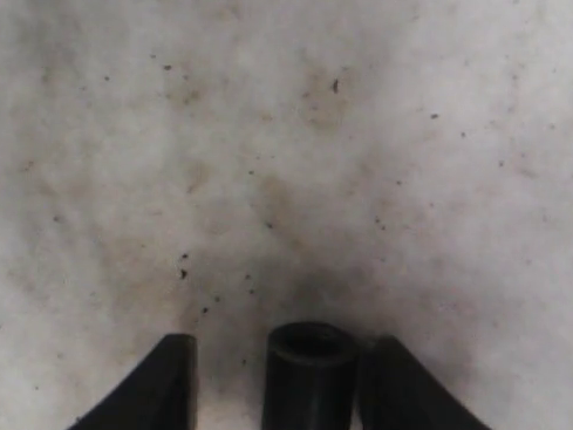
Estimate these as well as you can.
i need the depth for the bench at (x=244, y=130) 11.3 cm
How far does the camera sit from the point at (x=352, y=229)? 11.6 cm
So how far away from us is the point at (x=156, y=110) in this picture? 11.5 cm
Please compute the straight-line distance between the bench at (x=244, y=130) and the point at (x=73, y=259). 4.7 cm
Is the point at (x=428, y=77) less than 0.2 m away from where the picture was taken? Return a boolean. true
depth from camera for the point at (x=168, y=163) 11.7 cm
